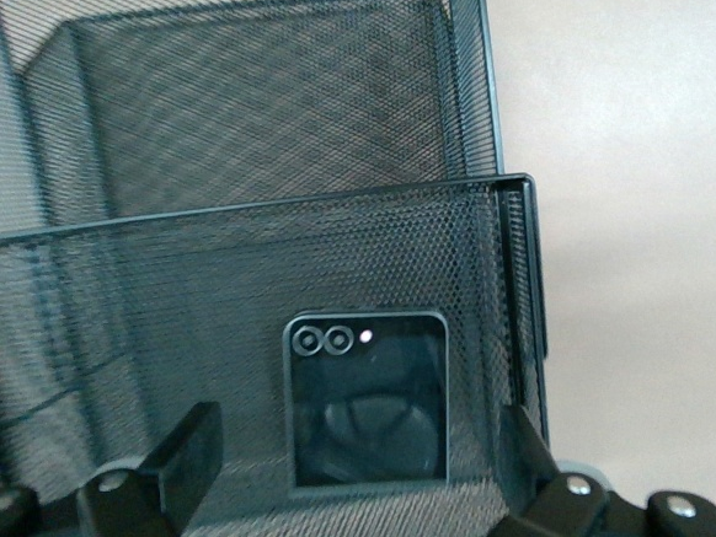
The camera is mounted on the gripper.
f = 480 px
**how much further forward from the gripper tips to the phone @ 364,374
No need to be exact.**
2 inches.

